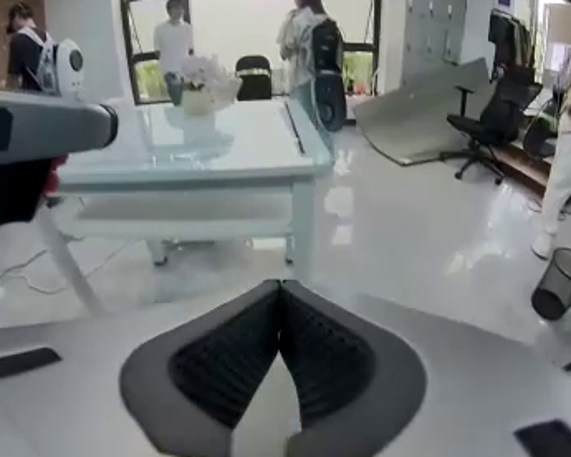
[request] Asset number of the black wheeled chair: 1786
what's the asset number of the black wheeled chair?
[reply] 1786
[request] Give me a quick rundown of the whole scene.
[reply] It's a bright indoor room with a glossy pale floor, seen over a pair of black gripper fingers. A white table with flowers stands ahead, with several people around the room and windows at the back. Office chairs, lockers and a clothes rack are towards the right.
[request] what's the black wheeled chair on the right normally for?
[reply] sitting at a desk
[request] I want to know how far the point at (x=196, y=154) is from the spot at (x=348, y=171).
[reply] About 1.82 m
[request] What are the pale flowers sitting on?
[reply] the white table
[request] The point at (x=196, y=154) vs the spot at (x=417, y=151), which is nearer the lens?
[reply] The point at (x=196, y=154)
